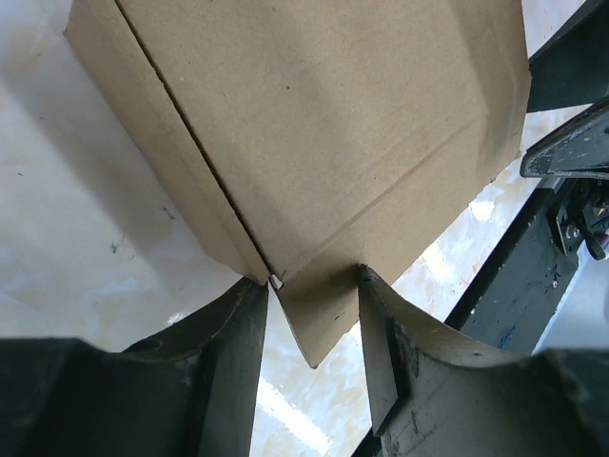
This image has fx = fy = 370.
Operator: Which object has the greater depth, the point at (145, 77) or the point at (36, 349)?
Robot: point at (145, 77)
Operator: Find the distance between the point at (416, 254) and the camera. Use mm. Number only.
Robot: 173
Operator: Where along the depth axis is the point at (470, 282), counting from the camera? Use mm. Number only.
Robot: 288
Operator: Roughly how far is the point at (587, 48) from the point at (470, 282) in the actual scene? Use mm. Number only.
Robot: 167
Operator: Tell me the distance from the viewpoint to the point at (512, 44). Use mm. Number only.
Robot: 179
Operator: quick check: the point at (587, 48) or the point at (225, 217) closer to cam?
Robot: point at (225, 217)
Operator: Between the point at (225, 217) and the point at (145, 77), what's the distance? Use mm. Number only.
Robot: 41
